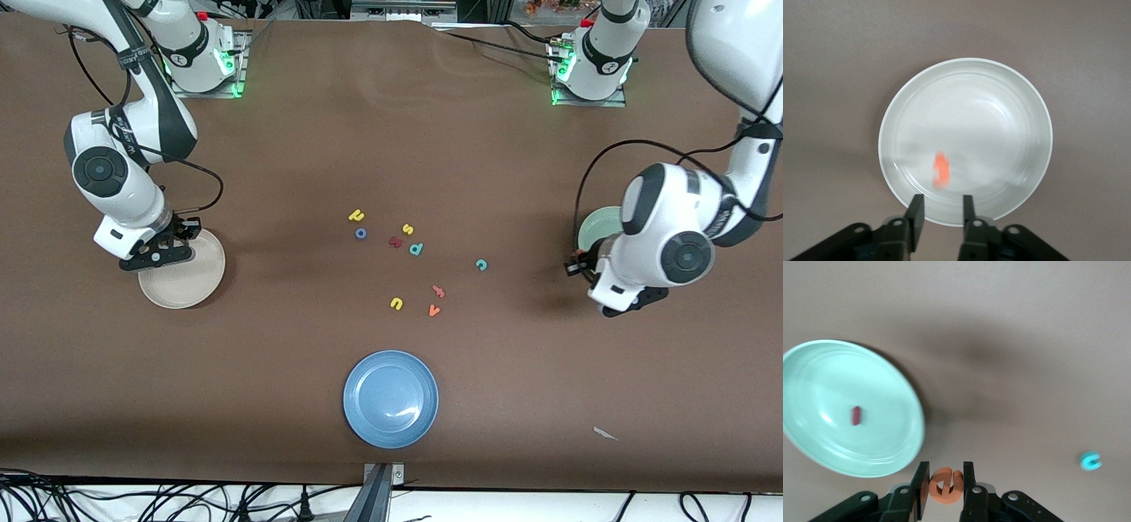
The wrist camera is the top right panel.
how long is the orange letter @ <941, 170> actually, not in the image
1.8 inches.
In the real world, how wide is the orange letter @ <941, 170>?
0.8 inches.
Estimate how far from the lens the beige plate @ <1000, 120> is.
10.0 inches.
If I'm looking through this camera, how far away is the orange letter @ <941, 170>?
10.3 inches.
